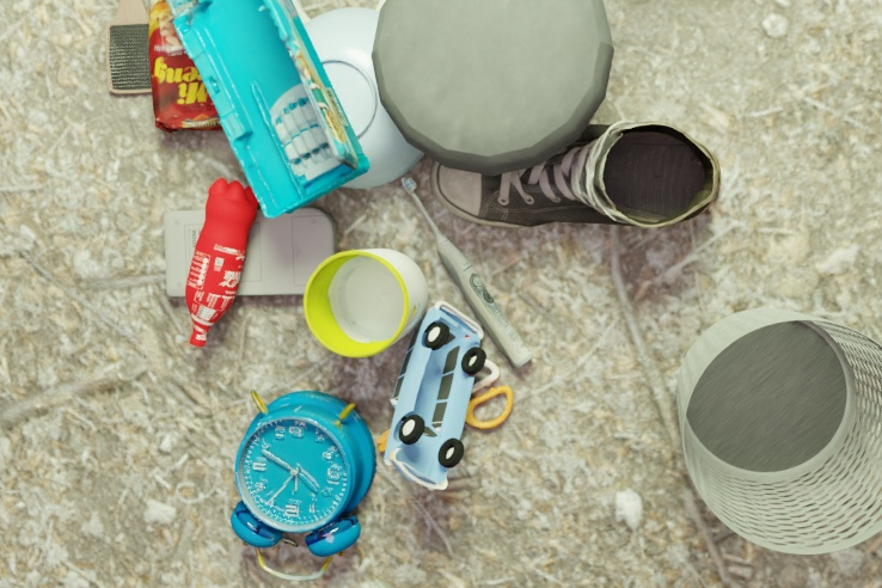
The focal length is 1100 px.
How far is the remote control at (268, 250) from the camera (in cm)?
94.2
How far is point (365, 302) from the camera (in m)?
0.845
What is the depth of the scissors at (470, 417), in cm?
93.1
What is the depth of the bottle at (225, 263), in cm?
91.4
